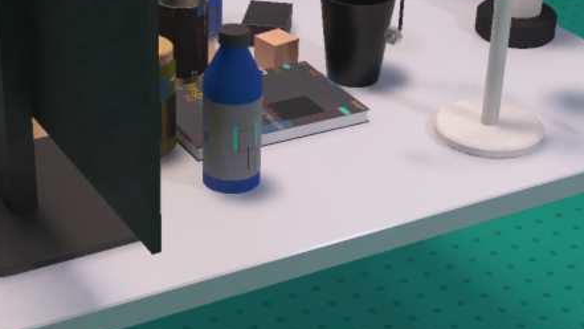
**Depth to the bottle seen at (232, 114), please. Round it.**
~1.2 metres

**At what distance from the camera does the point at (200, 90) appear? Round it.**
~1.4 metres

**What's the z-distance of the point at (265, 45) from the camera? Round it.**
~1.5 metres

**Report the depth value at the point at (497, 174). Round it.**
~1.3 metres

**How far from the point at (200, 90) is the bottle seen at (232, 114)? Round it.**
~0.2 metres

